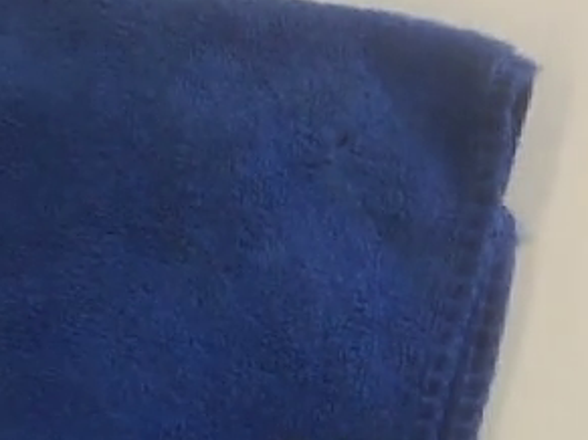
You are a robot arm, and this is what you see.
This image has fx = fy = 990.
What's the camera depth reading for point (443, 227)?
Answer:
20.3 cm.
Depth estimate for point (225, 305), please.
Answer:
20.5 cm.
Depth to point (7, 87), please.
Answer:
21.6 cm.
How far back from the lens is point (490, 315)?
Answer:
20.1 cm.
